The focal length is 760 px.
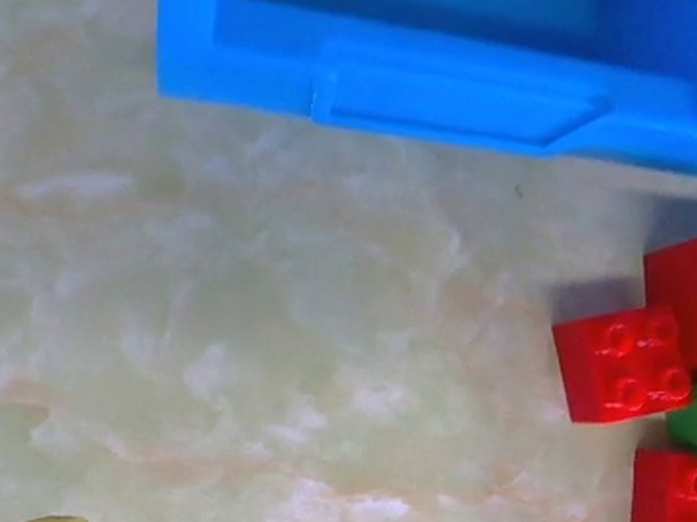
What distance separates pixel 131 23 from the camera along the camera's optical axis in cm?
22.4

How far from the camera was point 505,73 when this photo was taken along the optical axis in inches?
7.32

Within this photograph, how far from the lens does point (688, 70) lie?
20.4cm

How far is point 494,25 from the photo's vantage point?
0.815ft

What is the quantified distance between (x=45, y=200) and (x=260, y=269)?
6.1 cm

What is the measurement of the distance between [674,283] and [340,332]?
107mm

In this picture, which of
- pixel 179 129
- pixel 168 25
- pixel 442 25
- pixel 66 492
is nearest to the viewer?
pixel 168 25

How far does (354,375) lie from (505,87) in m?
0.09

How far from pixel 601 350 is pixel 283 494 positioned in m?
0.10

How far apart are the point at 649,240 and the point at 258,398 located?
0.460 feet

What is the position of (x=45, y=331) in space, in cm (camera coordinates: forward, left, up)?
(20.5, 8.1, -1.9)

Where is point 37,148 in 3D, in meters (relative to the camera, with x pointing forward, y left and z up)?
(0.212, 0.085, 0.031)

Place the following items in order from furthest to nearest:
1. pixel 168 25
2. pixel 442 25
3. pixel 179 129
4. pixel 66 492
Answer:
pixel 442 25
pixel 179 129
pixel 66 492
pixel 168 25

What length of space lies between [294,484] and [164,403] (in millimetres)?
43

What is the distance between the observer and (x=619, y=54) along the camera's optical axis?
0.793 ft

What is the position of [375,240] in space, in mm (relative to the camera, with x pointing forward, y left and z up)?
(229, -8, 6)

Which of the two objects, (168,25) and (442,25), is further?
(442,25)

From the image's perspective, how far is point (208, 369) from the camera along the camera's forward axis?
8.34 inches

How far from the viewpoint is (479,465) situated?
0.22 metres

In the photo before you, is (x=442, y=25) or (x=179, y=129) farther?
(x=442, y=25)

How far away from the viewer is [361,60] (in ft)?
0.59

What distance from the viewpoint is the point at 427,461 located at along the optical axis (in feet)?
0.72

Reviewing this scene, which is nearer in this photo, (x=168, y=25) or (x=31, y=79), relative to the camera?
(x=168, y=25)
